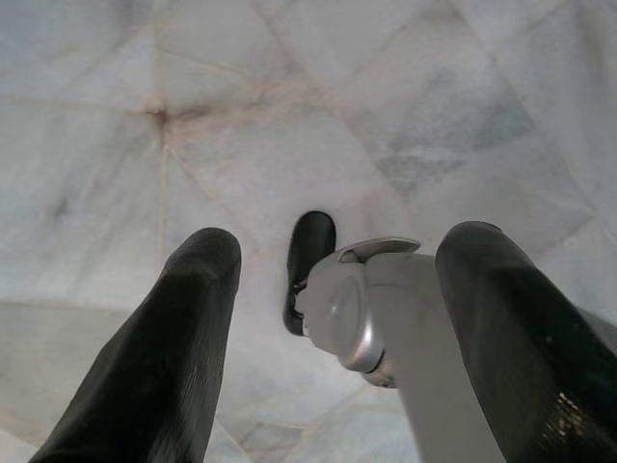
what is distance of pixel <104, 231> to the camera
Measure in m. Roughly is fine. Estimated at 0.62 metres.
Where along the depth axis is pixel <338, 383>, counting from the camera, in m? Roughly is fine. About 0.64 metres.
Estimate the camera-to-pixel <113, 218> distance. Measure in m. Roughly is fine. Maybe 0.62 metres.
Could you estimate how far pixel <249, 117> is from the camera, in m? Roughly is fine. Roughly 0.61 metres.
